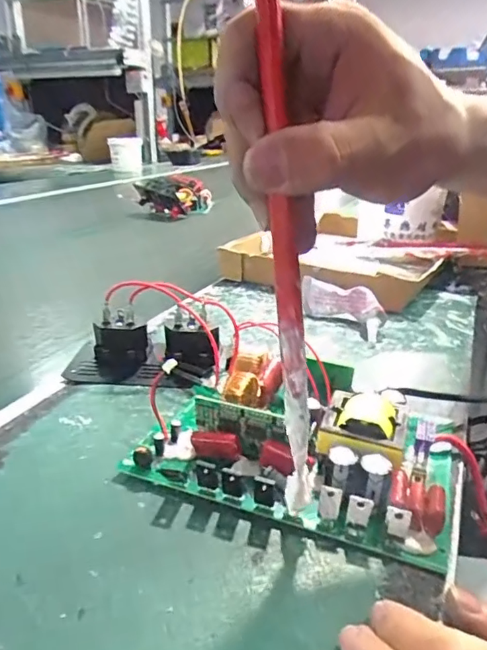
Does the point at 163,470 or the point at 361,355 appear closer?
the point at 163,470

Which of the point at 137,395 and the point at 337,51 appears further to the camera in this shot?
the point at 137,395

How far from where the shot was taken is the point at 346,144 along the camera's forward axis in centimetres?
18.3

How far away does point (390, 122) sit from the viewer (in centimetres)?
19.5

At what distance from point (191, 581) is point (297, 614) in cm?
4.7

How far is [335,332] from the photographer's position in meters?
0.482

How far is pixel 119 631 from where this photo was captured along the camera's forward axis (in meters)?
0.198

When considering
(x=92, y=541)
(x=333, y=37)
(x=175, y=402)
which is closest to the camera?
(x=333, y=37)

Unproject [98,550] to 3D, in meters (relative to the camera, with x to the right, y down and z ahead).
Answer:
(-0.067, 0.104, 0.234)

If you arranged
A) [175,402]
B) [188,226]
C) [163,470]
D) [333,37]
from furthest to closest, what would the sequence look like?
[188,226] → [175,402] → [163,470] → [333,37]

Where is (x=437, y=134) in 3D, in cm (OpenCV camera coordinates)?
(8.0, -7.9, 21.1)

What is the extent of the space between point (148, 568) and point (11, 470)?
0.108 meters

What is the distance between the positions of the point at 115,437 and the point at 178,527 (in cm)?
8.7

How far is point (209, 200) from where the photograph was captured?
128.2cm

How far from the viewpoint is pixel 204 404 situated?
0.287 meters

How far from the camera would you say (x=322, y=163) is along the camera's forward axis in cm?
18.3

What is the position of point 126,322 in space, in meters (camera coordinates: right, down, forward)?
(-0.090, -0.002, 0.394)

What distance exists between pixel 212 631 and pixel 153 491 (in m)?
0.086

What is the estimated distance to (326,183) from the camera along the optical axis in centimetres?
19.0

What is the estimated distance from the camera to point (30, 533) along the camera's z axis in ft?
0.794

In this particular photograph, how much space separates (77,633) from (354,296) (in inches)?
14.67

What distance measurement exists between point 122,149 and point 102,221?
126.3cm

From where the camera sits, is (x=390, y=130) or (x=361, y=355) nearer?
(x=390, y=130)
